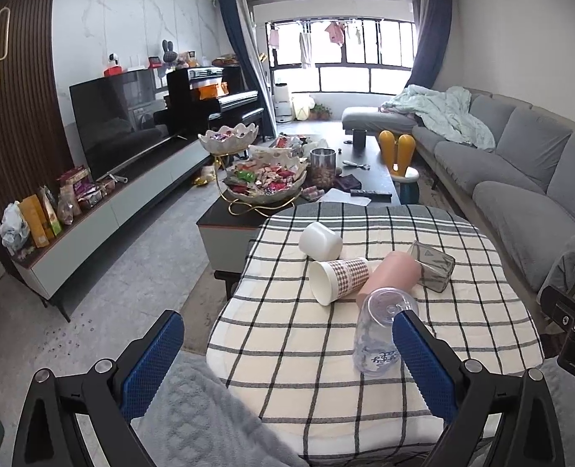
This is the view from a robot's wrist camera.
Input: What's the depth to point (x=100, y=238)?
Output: about 119.9cm
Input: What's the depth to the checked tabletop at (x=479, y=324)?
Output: about 32.8cm
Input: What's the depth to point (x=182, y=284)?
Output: about 117.3cm
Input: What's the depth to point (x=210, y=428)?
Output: about 22.0cm
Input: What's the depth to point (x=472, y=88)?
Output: about 208.8cm
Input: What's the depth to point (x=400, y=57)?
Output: about 349.8cm
